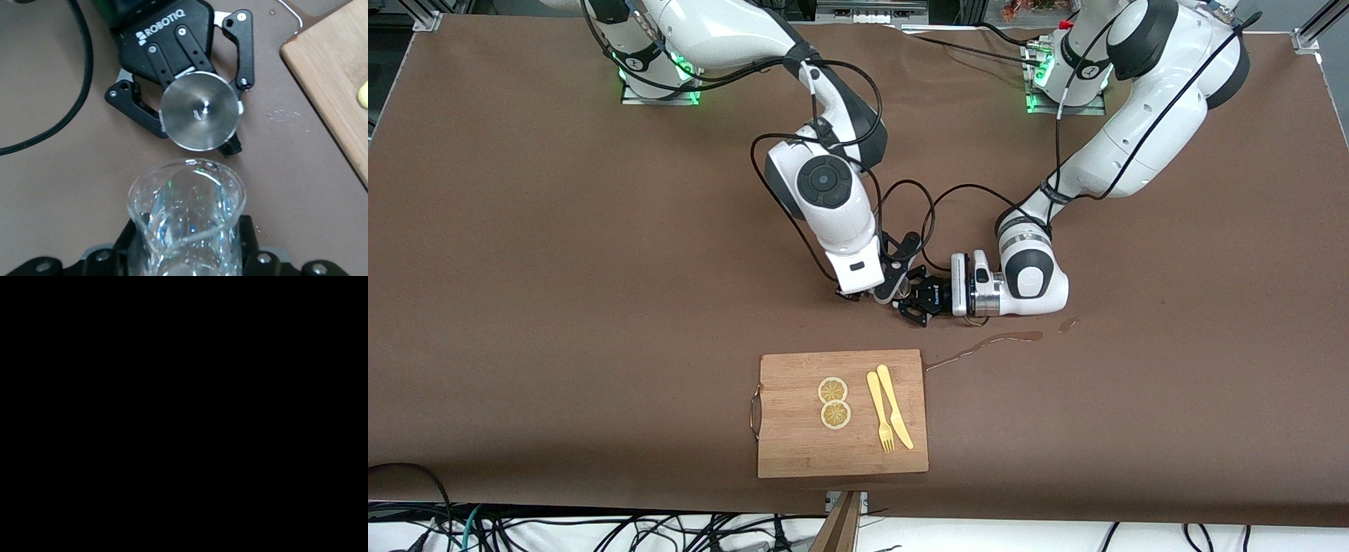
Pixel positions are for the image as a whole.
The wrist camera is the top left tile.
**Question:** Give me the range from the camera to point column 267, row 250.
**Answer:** Point column 267, row 250 lies at roughly 12.2 centimetres from the camera.

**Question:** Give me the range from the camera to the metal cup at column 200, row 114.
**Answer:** The metal cup at column 200, row 114 lies at roughly 19.6 centimetres from the camera.

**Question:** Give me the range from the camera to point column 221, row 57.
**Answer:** Point column 221, row 57 lies at roughly 30.3 centimetres from the camera.

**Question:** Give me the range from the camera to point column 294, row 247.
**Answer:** Point column 294, row 247 lies at roughly 28.7 centimetres from the camera.

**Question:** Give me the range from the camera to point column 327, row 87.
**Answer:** Point column 327, row 87 lies at roughly 26.5 centimetres from the camera.

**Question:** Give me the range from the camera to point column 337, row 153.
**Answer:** Point column 337, row 153 lies at roughly 27.9 centimetres from the camera.

